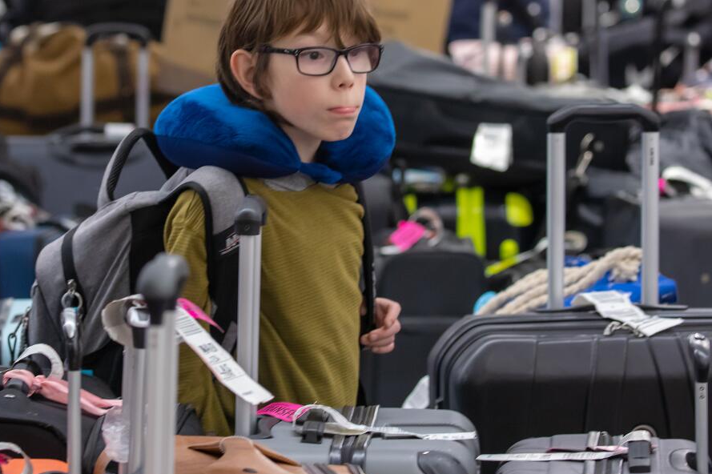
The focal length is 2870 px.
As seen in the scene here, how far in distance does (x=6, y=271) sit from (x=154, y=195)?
3005 mm

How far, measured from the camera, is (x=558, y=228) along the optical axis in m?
5.60

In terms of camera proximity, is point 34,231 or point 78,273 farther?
point 34,231

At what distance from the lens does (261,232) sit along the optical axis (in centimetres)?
464

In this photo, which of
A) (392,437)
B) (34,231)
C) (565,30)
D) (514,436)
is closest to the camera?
(392,437)

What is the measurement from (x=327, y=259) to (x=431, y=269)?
8.24ft

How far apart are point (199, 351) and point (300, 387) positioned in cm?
106

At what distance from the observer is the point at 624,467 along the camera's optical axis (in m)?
4.40

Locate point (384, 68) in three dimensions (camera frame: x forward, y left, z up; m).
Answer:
(9.07, -0.09, 0.53)

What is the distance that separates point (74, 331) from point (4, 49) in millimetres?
7817

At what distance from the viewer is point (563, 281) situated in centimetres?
600

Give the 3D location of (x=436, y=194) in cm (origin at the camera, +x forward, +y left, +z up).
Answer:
(901, -25, 13)

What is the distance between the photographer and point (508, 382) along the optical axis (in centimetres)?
517

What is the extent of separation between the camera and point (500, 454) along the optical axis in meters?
4.93

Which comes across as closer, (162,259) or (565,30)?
(162,259)

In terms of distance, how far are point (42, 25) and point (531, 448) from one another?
7303 millimetres

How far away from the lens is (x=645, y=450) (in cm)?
443

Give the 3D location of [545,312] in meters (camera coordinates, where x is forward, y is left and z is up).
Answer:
(5.55, -0.37, -0.15)

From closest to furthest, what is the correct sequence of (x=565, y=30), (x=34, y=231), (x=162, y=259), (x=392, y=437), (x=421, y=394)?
(x=162, y=259)
(x=392, y=437)
(x=421, y=394)
(x=34, y=231)
(x=565, y=30)

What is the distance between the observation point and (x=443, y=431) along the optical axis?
4449mm

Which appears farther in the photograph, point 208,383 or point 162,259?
point 208,383

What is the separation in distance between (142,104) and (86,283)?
5999 mm

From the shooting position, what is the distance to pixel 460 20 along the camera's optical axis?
13652 mm
